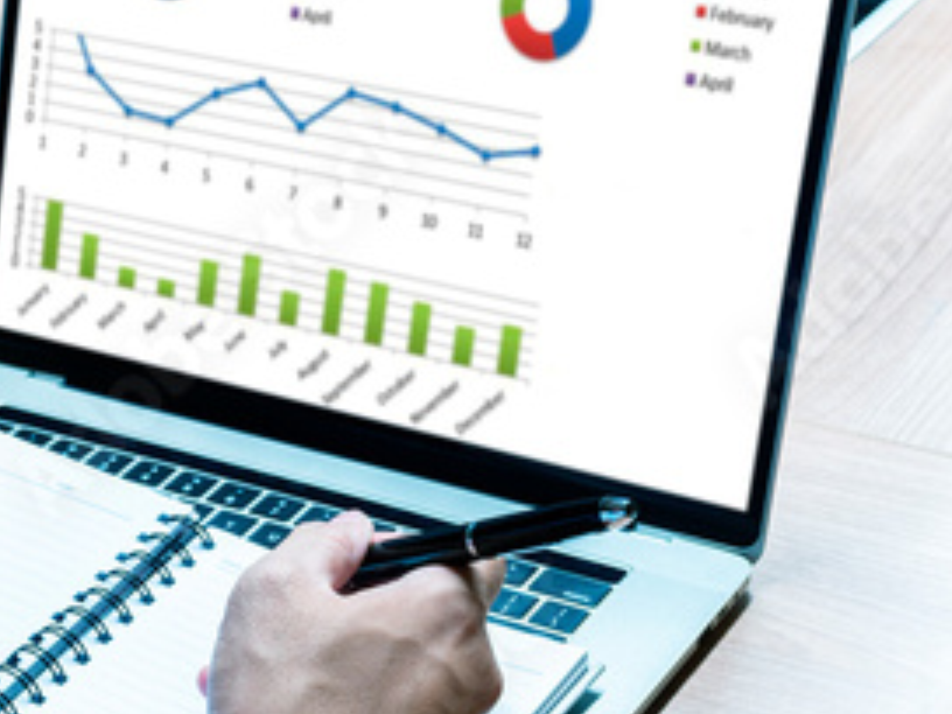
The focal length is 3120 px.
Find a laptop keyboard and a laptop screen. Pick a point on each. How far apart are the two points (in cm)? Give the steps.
Laptop keyboard: pixel (292, 505), depth ≈ 122.7 cm
Laptop screen: pixel (418, 138), depth ≈ 123.4 cm
Difference in the image plane ≈ 15.3 cm
Depth difference = 123.4 - 122.7 = 0.7 cm
Distance = √(difference in the image plane² + depth difference²) = √(15.3² + 0.7²) = 15.3 cm
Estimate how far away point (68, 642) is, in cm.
113.7
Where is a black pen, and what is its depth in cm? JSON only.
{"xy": [495, 537], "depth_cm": 108.5}
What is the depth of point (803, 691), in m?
1.147
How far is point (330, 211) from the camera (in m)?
1.248
